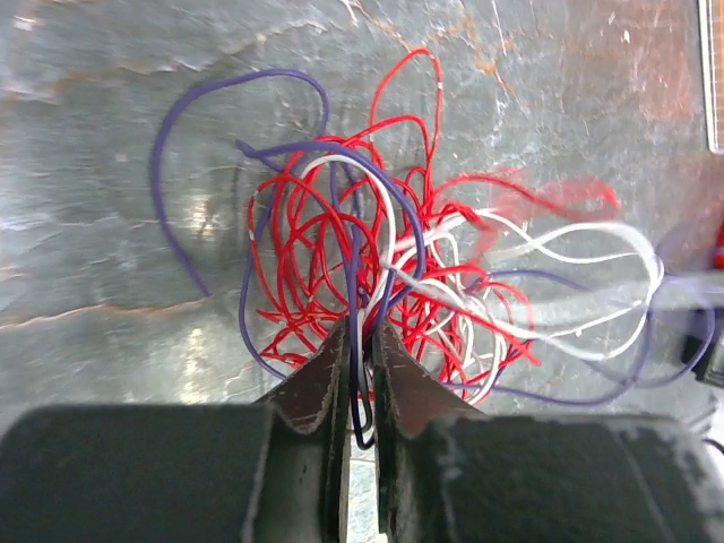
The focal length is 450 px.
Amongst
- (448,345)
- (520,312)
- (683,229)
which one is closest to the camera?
(448,345)

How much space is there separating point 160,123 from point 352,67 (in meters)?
0.07

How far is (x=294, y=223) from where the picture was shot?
0.16m

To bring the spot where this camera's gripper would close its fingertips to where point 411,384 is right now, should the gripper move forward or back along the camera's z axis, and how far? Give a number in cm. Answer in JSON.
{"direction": "back", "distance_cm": 6.0}

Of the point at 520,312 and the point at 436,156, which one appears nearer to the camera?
the point at 436,156

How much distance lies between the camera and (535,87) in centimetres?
23.4

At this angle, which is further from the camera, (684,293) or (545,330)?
(684,293)

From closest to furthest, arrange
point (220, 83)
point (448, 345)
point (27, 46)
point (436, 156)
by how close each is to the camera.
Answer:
point (27, 46) → point (220, 83) → point (436, 156) → point (448, 345)

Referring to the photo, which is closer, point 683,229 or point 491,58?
point 491,58

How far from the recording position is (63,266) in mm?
126

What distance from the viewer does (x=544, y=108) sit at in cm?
24.3

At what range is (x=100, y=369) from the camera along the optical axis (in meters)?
0.14

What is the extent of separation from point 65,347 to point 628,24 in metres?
0.34

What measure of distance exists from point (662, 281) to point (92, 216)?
458 mm

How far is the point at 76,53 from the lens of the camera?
0.382 feet

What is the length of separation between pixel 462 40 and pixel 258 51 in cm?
9.8

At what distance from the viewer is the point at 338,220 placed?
16.0 cm

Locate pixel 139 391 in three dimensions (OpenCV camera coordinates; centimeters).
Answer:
(-7.7, 4.0, 14.7)

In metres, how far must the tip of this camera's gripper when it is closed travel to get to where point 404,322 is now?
0.04

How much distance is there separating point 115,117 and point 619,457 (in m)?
0.14

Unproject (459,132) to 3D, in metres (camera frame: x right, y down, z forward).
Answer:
(0.043, -0.066, 0.208)

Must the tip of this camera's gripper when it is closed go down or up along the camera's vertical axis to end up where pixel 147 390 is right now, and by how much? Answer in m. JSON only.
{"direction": "down", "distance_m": 0.021}

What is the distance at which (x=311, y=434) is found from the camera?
6.6 centimetres

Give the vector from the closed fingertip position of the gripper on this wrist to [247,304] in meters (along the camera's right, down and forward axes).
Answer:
(-0.043, -0.008, 0.015)

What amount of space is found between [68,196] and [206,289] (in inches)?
1.94

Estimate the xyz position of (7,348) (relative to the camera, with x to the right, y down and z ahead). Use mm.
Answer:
(-101, 21, 123)

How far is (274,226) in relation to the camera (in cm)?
16.2
